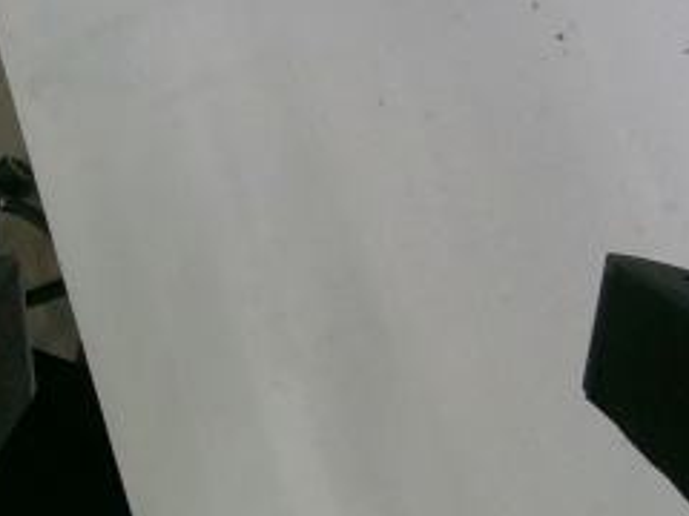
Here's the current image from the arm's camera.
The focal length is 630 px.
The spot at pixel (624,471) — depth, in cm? 21.7 centimeters.
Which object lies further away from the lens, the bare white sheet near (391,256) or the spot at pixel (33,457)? The spot at pixel (33,457).
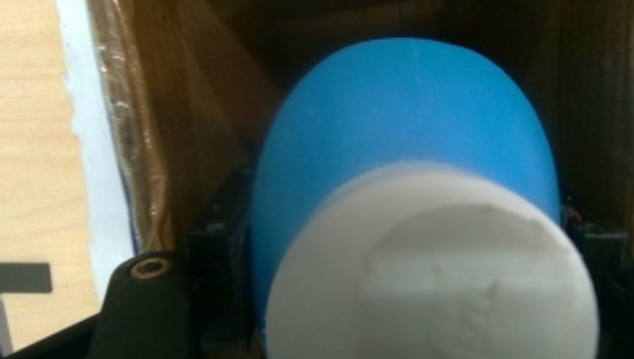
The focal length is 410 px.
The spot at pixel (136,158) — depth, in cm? 8.2 centimeters.
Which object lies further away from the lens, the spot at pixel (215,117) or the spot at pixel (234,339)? The spot at pixel (215,117).
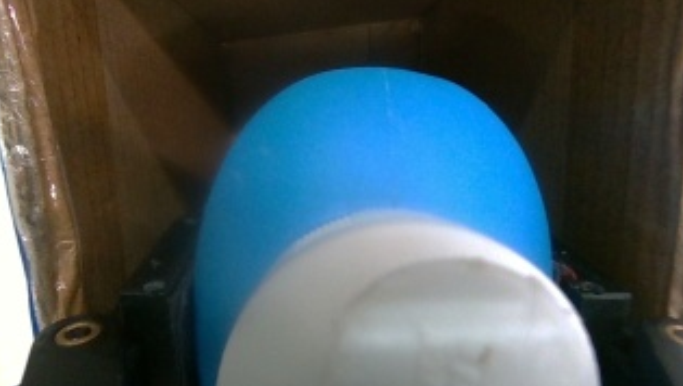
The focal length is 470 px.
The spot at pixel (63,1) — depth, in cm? 7.6 centimeters.
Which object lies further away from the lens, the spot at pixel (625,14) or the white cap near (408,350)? The spot at pixel (625,14).
